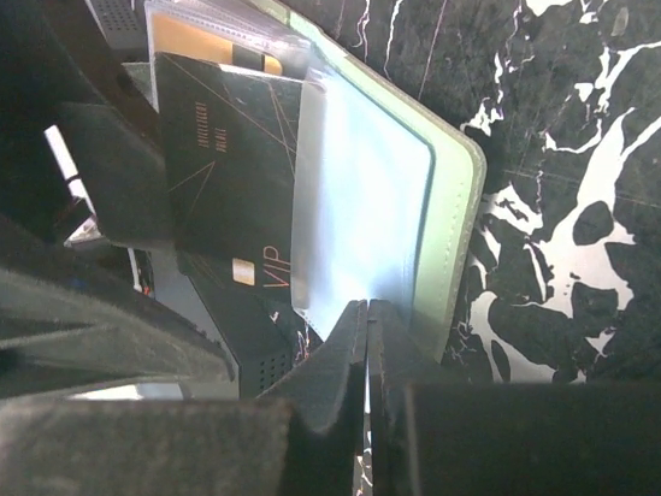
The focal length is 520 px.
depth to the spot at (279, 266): 192 mm
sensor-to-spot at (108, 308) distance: 143 mm
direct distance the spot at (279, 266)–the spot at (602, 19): 134 mm
